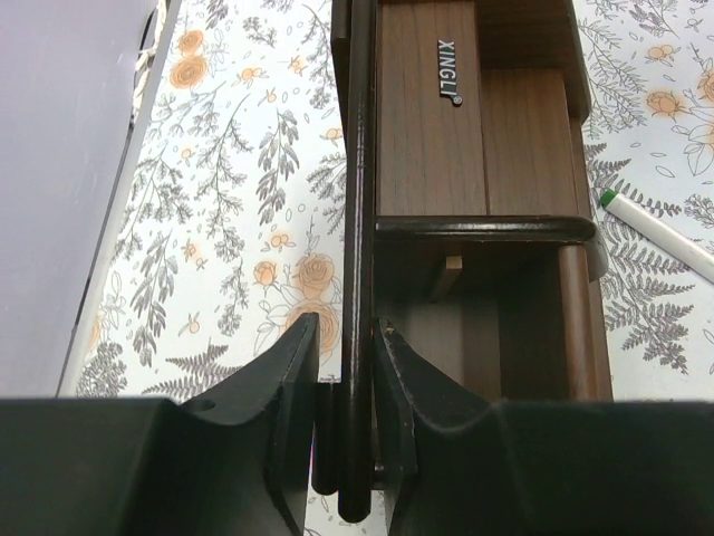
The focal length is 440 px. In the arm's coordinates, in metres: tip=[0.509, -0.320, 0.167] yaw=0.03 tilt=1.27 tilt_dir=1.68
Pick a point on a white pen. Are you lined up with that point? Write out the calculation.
White pen: pixel (614, 201)
Spot straight below the gripper: (400, 383)
Gap right in the picture: about 0.142 m
Gap up in the picture: about 0.107 m
Picture right, in the arm's axes = (cos(yaw), sin(yaw)) = (cos(0.03), sin(0.03)) = (1.000, 0.030)
Picture up, in the arm's axes = (-sin(yaw), cos(yaw)) = (-0.030, 1.000)
Move = gap right * picture right + gap up * picture up = 0.142 * (1.000, 0.030) + 0.107 * (-0.030, 1.000) = (0.139, 0.111) m
Target = tip + move = (0.509, -0.320) + (0.139, 0.111) = (0.648, -0.209) m
Length of the move = sqrt(0.139^2 + 0.111^2) = 0.178 m
Lined up (within 0.02 m)? 0.178 >= 0.02, so no
